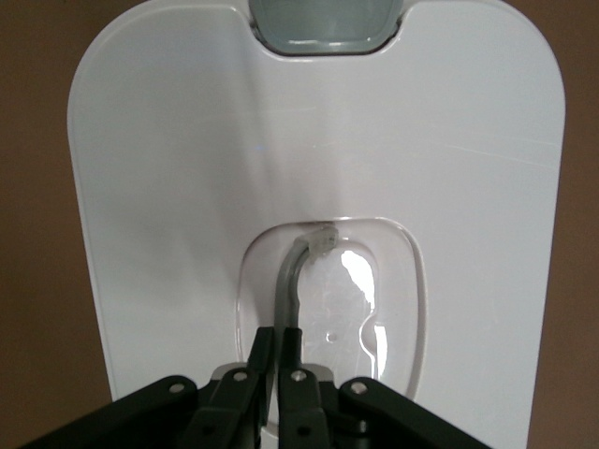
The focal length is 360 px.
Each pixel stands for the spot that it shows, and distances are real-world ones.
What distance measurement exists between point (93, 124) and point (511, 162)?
26.4 cm

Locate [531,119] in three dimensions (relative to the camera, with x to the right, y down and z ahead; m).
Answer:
(0.147, -0.070, 0.231)

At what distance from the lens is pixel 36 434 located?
308 mm

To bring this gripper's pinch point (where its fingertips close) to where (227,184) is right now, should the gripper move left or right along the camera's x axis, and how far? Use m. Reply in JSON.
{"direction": "left", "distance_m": 0.035}

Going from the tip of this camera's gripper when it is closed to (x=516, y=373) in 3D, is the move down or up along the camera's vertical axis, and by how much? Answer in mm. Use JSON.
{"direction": "down", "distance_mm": 50}

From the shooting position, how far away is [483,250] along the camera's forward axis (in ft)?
0.817

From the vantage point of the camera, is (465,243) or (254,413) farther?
(465,243)

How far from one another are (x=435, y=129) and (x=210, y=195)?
0.484ft

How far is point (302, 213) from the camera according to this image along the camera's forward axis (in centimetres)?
22.8

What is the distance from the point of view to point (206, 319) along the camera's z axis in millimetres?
237

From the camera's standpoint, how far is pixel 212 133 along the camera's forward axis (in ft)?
0.709

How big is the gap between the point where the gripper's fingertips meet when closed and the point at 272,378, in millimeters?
26

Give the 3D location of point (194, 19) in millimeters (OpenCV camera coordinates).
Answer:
(-60, -116, 199)

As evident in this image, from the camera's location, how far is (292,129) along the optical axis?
215mm

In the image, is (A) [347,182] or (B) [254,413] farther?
(A) [347,182]

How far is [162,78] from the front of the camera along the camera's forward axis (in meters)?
0.207

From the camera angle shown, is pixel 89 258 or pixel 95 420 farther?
pixel 89 258

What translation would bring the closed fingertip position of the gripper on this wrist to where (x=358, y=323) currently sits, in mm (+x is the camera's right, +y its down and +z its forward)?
(48, 2, 80)

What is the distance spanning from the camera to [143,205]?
0.223 meters

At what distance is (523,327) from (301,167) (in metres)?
0.204

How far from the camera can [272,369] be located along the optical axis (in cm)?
14.1

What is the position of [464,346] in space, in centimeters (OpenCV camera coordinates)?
(11.7, 8.5, 26.0)

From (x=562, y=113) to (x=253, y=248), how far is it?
21.8 centimetres

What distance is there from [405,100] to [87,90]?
189 millimetres

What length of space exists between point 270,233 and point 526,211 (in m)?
0.175
